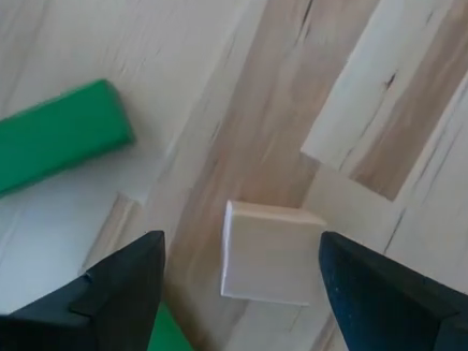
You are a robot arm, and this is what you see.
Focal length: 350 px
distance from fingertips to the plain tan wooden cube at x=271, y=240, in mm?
Close to 13 mm.

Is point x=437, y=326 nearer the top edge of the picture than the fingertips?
No.

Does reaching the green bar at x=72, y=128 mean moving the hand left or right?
Pretty sure it's left.

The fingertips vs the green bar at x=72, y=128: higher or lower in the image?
In the image, the fingertips appear lower than the green bar at x=72, y=128.

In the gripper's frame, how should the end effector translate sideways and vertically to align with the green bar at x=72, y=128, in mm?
Shift 61 mm left and 34 mm up.

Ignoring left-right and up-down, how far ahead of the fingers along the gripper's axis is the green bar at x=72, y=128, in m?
Looks like 0.024 m.

